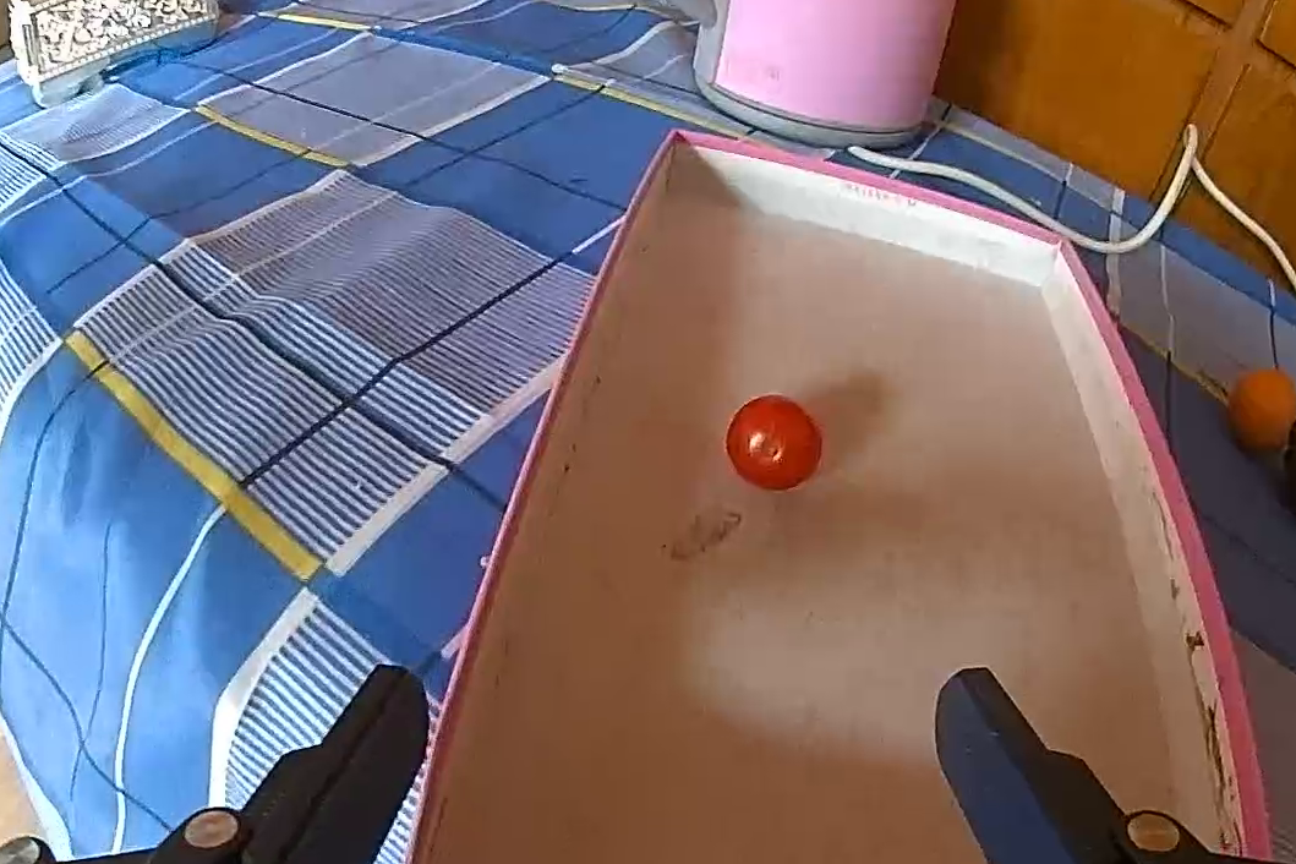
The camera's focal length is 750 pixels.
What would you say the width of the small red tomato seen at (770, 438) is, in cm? Close to 2.5 centimetres.
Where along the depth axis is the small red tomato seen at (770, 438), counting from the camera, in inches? I'd estimate 7.7 inches.
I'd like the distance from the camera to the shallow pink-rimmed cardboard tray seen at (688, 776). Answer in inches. The shallow pink-rimmed cardboard tray seen at (688, 776) sits about 6.0 inches away.
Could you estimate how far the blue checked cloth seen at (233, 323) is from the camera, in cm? 22.2 centimetres.
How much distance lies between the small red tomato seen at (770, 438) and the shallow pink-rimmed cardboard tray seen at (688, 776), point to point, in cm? Estimated: 8.8 centimetres.
